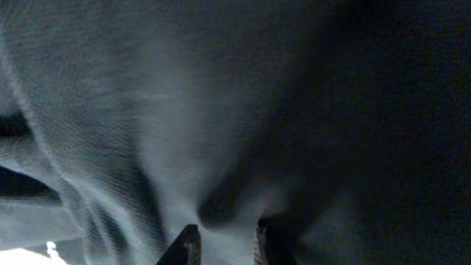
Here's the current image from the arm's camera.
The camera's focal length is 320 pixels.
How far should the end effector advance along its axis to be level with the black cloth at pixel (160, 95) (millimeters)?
About 19 mm, forward only.
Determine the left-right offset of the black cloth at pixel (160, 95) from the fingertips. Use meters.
From here, 0.020 m left.
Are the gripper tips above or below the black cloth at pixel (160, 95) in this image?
In the image, the gripper tips are below the black cloth at pixel (160, 95).
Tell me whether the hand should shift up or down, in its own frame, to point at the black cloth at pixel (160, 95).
The gripper should go up.
